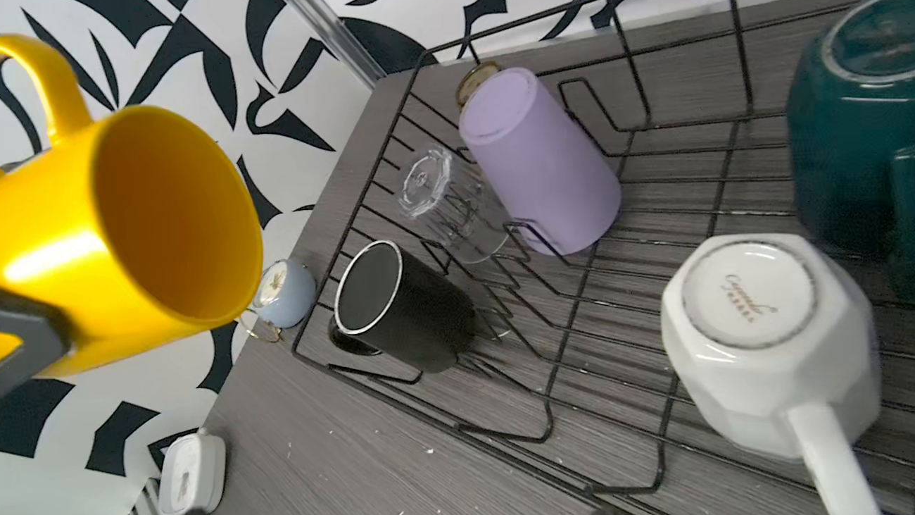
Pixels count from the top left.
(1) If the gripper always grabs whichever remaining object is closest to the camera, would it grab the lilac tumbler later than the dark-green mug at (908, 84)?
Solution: Yes
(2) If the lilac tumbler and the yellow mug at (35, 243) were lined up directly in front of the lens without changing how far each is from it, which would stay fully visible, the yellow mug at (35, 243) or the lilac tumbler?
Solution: The yellow mug
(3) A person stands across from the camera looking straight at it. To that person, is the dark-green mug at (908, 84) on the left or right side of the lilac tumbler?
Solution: Left
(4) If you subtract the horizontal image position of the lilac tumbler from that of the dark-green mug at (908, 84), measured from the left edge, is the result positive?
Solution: Yes
